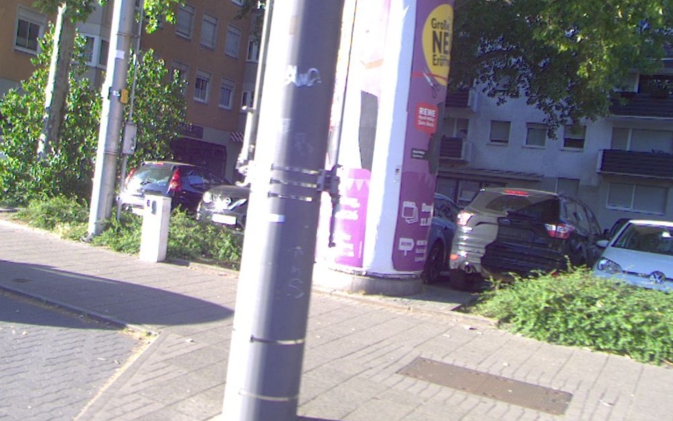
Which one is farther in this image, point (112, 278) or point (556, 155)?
point (556, 155)

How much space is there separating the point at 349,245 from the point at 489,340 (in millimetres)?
2124

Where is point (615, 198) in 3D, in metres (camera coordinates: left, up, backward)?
(-14.27, 0.60, -35.55)

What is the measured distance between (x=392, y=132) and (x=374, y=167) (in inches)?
17.9

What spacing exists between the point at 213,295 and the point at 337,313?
1.45m

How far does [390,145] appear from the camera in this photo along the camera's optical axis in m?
8.16

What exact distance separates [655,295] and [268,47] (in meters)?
5.67

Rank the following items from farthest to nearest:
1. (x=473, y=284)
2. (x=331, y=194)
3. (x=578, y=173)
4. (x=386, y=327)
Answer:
(x=578, y=173), (x=473, y=284), (x=386, y=327), (x=331, y=194)

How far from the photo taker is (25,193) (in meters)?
13.5

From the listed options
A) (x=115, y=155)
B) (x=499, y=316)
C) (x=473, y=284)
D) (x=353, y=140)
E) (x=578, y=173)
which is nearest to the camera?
(x=499, y=316)

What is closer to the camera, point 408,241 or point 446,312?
point 446,312

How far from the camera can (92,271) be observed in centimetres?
799

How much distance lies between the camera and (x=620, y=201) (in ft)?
116

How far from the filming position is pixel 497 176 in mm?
37524

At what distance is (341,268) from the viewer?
27.4 ft

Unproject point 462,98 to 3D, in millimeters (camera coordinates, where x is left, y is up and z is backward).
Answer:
(-6987, 6069, -37825)

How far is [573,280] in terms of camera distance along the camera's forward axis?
7.99m

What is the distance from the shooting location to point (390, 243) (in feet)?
27.0

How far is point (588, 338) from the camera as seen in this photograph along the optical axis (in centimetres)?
702

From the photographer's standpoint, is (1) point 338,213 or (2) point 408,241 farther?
(2) point 408,241

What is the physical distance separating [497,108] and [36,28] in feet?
81.1

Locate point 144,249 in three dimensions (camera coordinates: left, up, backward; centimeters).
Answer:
(272, -52, -917)

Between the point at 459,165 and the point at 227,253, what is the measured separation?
3065cm
